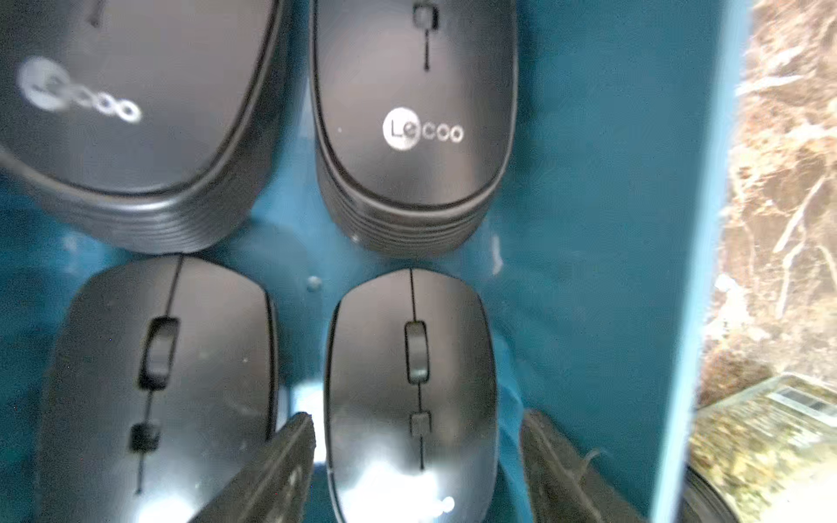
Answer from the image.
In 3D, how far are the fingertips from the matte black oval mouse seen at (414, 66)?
Close to 100 mm.
